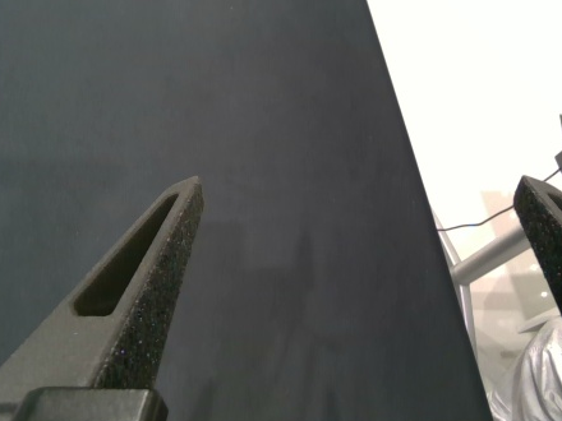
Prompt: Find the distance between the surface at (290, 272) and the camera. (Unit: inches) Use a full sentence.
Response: Measured from the camera, the surface at (290, 272) is 15.6 in away.

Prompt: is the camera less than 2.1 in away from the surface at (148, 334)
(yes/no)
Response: no

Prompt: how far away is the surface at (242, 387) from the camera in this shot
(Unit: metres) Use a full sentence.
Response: The depth of the surface at (242, 387) is 0.344 m.

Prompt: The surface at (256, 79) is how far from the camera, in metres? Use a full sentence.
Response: From where the picture was taken, the surface at (256, 79) is about 0.505 m away.

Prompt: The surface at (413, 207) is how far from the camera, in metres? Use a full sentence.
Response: From the lens, the surface at (413, 207) is about 0.453 m away.

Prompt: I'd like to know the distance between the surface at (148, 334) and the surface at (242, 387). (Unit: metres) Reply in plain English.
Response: Straight-line distance, the surface at (148, 334) to the surface at (242, 387): 0.280 m.

